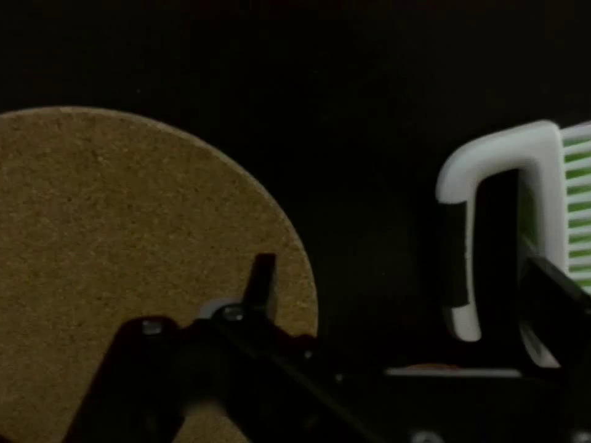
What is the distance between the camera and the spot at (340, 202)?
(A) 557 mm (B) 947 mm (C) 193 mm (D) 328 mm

C

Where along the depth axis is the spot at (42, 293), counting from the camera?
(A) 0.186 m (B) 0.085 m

A

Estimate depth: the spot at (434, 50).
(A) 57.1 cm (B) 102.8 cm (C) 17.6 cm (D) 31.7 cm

C

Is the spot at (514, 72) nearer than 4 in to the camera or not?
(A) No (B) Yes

A

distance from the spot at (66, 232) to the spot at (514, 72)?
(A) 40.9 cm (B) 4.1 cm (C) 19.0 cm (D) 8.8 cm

C

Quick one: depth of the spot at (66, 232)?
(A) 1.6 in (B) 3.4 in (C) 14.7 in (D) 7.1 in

D

